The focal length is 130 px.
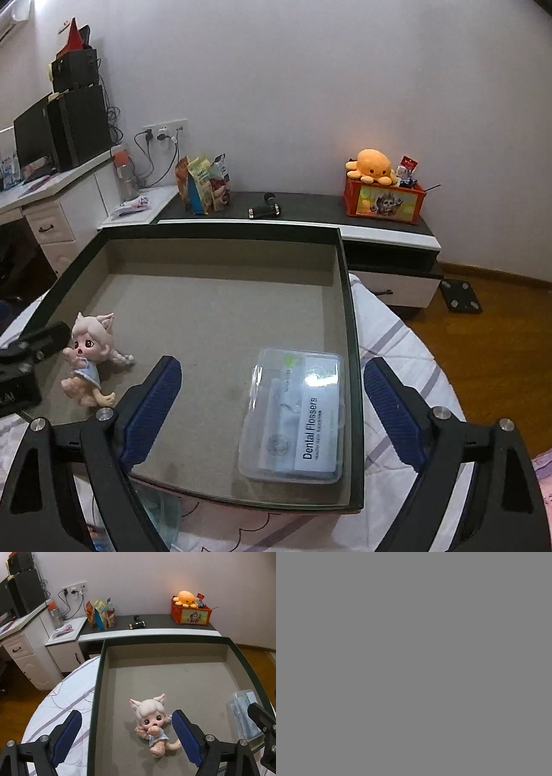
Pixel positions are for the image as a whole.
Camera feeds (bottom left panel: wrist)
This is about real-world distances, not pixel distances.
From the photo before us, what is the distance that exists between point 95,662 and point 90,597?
996 millimetres

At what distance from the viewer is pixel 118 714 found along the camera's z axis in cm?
18.9

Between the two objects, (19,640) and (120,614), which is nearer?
(19,640)

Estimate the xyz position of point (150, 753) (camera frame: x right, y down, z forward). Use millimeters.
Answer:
(19, 120, 146)

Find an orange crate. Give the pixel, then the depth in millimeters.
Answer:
(191, 614), 980 millimeters

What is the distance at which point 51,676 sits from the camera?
0.956 m

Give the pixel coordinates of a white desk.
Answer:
(12,636)

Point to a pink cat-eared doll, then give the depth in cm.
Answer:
(153,724), 14.3 cm

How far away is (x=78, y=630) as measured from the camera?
94.7 centimetres

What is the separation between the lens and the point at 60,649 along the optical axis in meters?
0.920

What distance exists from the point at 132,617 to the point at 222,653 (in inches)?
37.99

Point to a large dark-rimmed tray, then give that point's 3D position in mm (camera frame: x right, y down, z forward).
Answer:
(171, 677), at (63, 25, 239)

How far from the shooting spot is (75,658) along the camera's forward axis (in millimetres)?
1006

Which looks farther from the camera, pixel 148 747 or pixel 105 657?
pixel 105 657

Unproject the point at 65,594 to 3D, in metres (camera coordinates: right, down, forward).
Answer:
(-0.629, -0.652, 0.931)

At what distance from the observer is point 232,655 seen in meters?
0.239

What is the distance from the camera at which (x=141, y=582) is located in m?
0.965

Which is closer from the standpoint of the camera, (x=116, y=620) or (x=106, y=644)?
(x=106, y=644)

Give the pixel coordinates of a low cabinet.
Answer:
(150, 631)

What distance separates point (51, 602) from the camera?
0.884 metres

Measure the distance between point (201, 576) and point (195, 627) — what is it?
1.751ft

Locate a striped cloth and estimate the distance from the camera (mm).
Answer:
(61, 703), 202 mm

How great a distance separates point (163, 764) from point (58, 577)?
1.351m
